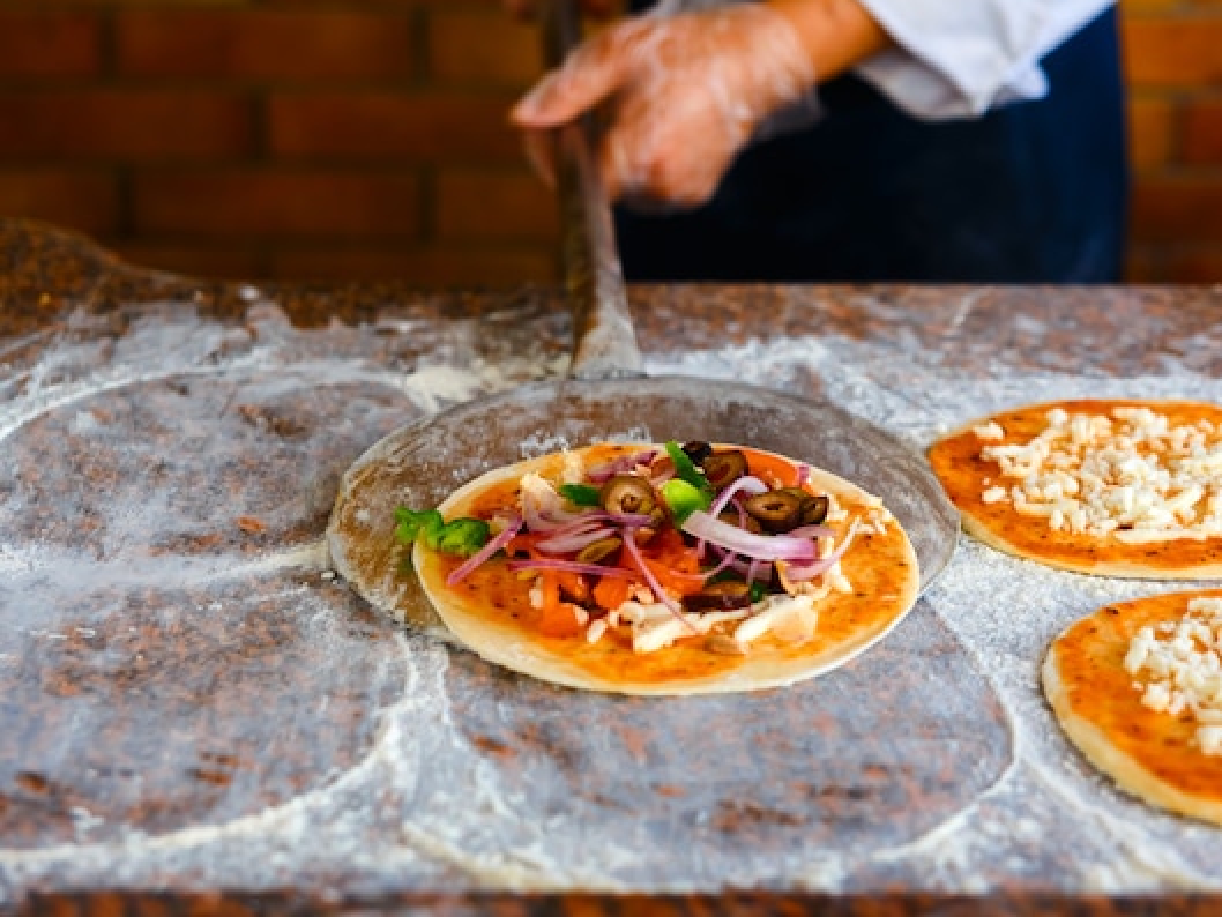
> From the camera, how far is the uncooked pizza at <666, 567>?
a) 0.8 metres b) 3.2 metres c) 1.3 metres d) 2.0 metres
c) 1.3 metres
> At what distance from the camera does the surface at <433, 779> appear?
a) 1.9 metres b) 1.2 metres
b) 1.2 metres
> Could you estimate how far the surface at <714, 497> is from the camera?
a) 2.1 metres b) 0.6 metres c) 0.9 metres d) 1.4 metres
d) 1.4 metres
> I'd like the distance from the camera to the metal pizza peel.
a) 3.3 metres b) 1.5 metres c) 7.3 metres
b) 1.5 metres
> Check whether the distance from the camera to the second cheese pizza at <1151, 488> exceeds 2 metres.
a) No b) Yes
a) No
